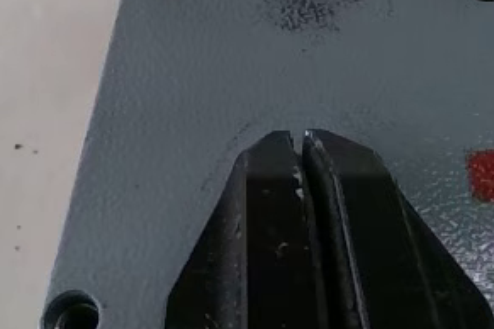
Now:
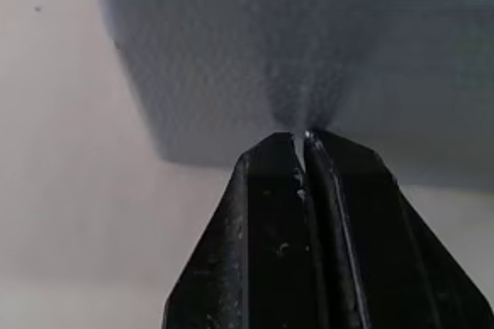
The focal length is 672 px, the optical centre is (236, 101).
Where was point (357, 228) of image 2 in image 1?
on the gripper
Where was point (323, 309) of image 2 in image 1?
on the gripper
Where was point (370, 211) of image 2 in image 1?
on the gripper
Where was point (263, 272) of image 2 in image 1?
on the gripper
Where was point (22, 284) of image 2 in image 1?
out of view
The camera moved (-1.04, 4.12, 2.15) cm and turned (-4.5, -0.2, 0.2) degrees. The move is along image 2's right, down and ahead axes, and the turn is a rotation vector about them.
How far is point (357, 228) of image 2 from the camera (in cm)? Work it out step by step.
Match in image 1: it moves with the camera, so can't triangulate
Depth by eye ≈ 7.3 cm
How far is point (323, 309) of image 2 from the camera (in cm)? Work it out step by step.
Match in image 1: it moves with the camera, so can't triangulate
Depth by eye ≈ 6.3 cm
